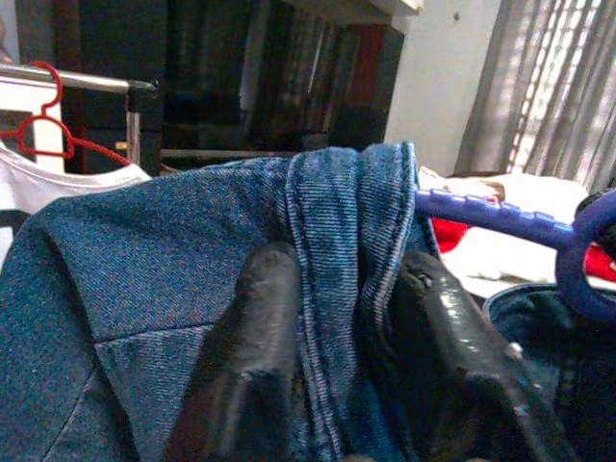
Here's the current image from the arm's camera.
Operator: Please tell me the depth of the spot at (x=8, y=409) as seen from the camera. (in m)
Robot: About 0.120 m.
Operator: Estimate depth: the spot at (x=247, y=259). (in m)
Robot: About 0.089 m.
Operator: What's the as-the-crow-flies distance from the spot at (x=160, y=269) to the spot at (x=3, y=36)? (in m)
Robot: About 1.156 m.
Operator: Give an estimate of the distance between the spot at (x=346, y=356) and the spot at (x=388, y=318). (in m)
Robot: About 0.015 m.
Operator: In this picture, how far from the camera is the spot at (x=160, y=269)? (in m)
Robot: About 0.108 m.
